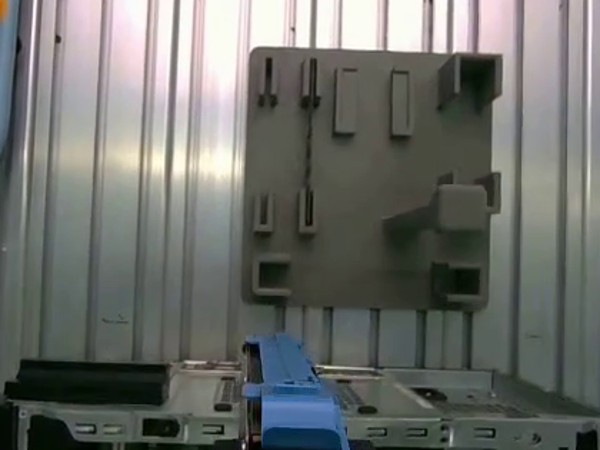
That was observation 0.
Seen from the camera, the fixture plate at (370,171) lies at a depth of 486 millimeters.
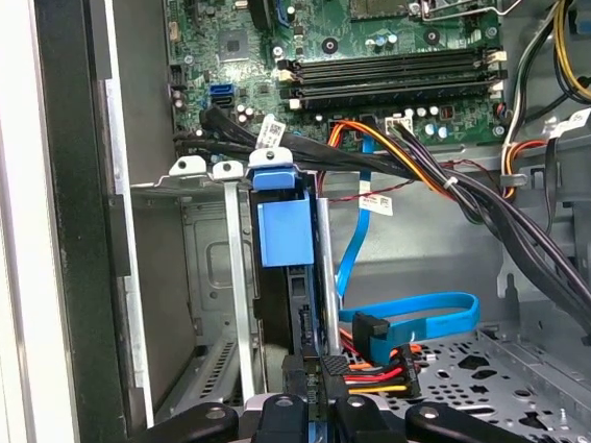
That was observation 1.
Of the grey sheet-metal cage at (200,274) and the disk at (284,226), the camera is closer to the disk.
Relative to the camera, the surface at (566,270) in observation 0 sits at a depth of 505 millimeters.
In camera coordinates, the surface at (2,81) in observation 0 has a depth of 433 millimeters.
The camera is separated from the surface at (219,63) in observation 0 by 491 millimeters.
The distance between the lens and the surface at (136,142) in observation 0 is 480 millimeters.
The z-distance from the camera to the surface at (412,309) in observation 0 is 483 millimeters.
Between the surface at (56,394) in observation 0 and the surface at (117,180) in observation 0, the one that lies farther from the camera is the surface at (117,180) in observation 0.
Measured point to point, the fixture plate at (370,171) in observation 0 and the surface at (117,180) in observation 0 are 215 millimeters apart.
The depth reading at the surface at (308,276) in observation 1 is 176 millimeters.
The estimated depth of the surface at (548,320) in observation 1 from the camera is 286 millimeters.
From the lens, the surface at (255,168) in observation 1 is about 167 millimeters away.
